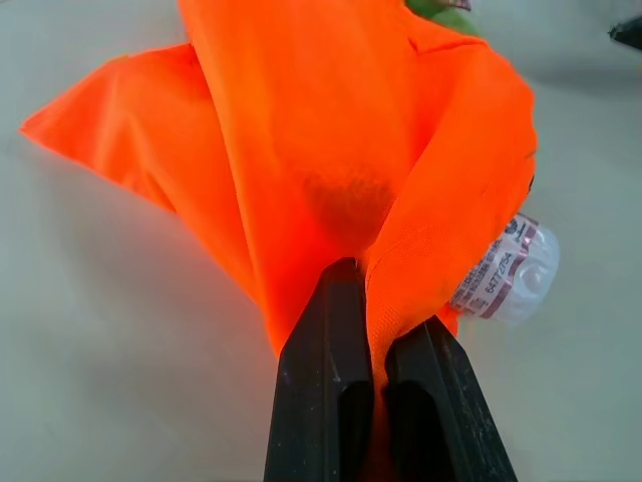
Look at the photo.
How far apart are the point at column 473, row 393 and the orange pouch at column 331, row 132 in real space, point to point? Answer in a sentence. The vector from the point at column 473, row 393 to the orange pouch at column 331, row 132 has a length of 7.5cm.
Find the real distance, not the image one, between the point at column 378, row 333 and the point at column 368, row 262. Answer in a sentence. In the real scene, the point at column 378, row 333 and the point at column 368, row 262 are separated by 1.4cm, point to point.
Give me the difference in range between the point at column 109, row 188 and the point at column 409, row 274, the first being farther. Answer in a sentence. The point at column 109, row 188 is farther from the camera than the point at column 409, row 274 by 6.5cm.
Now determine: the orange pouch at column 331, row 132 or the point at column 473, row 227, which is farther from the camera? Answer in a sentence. Given the orange pouch at column 331, row 132 and the point at column 473, row 227, the farther one from the lens is the orange pouch at column 331, row 132.
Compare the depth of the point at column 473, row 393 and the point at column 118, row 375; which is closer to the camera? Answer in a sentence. Of the point at column 118, row 375 and the point at column 473, row 393, the one nearer the lens is the point at column 473, row 393.
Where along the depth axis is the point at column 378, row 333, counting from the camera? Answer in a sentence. Seen from the camera, the point at column 378, row 333 lies at a depth of 6.3cm.
